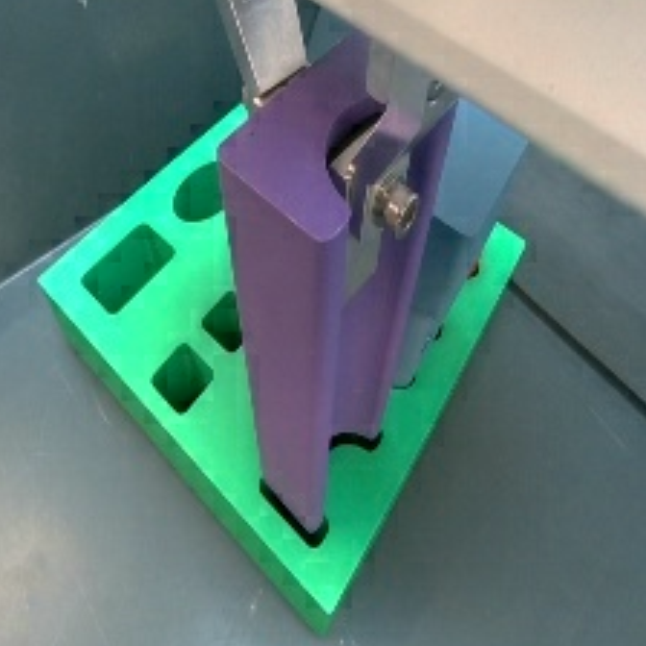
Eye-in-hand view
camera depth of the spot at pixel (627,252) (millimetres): 322
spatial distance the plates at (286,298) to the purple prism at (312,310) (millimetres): 9
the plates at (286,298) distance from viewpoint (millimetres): 131
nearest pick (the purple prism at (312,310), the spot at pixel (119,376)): purple prism at (312,310)
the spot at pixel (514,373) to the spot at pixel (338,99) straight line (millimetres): 253
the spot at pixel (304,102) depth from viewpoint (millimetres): 126
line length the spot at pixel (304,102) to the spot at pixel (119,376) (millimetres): 176
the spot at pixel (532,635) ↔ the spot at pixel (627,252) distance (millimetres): 205
